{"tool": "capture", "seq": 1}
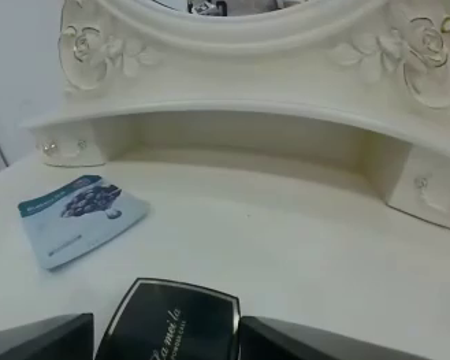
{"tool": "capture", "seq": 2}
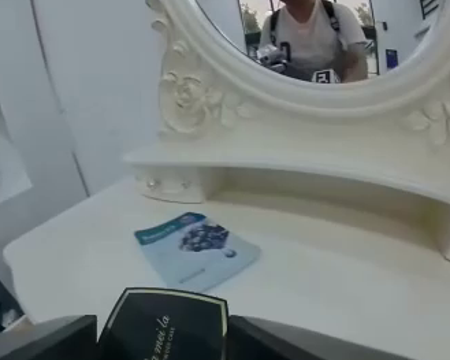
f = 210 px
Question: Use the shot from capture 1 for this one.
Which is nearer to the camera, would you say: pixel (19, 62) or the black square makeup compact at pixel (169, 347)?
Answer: The black square makeup compact at pixel (169, 347) is in front.

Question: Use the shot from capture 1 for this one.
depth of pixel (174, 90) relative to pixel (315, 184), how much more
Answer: The gap is 0.059 meters.

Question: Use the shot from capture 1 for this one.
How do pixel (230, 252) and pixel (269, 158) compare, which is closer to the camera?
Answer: Pixel (230, 252) is closest.

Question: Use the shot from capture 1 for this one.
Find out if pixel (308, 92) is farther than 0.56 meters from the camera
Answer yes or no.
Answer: No

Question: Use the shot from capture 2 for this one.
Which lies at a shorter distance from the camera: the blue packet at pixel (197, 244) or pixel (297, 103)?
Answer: The blue packet at pixel (197, 244) is closer.

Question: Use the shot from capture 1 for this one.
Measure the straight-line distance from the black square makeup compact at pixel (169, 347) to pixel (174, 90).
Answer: Roughly 0.326 meters.

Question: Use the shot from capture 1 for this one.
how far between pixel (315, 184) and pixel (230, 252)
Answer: 0.151 meters

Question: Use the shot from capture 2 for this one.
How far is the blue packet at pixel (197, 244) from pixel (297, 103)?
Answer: Close to 0.267 meters.

